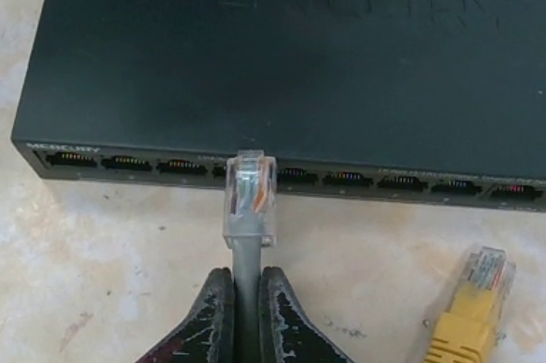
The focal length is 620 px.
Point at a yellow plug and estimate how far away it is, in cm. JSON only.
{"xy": [464, 329], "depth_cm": 15.0}
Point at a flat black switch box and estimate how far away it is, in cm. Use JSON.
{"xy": [464, 37], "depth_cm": 16.5}
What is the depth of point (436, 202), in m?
0.17
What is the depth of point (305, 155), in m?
0.15
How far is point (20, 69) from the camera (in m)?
0.19
